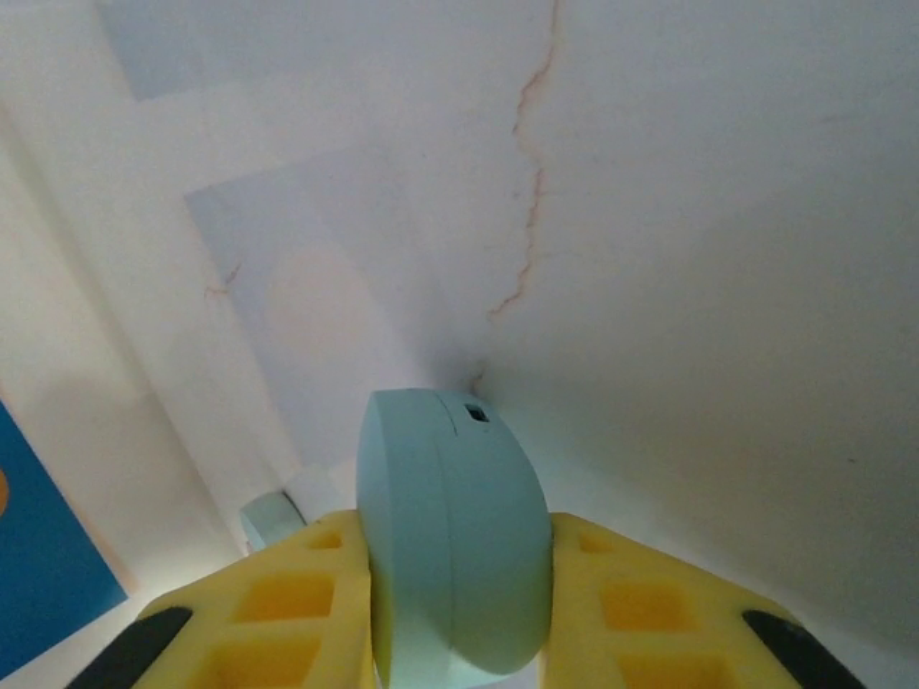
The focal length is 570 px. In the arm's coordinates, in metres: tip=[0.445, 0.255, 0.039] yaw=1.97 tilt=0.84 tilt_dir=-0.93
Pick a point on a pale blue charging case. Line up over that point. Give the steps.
Pale blue charging case: at (453, 546)
Going straight down, the gripper lands at: (557, 470)
Error right in the picture ~ 0.008 m (measured parallel to the ground, though from here the point appears left of the landing spot)
Error up in the picture ~ 0.018 m (measured parallel to the ground, though from here the point appears below the landing spot)
Picture right, in the arm's axes = (cos(yaw), sin(yaw)) = (cos(1.97), sin(1.97)) = (-0.389, 0.921)
Picture up, in the arm's axes = (-sin(yaw), cos(yaw)) = (-0.921, -0.389)
Move = error right * picture right + error up * picture up = 0.008 * (-0.389, 0.921) + 0.018 * (-0.921, -0.389) = (-0.020, 0.000) m
New position = tip + move = (0.445, 0.255) + (-0.020, 0.000) = (0.425, 0.255) m
Length of the move = sqrt((-0.020)**2 + 0.000**2) = 0.02000 m
Lined up before the move (within 0.02 m)? 0.02000 >= 0.02, so no
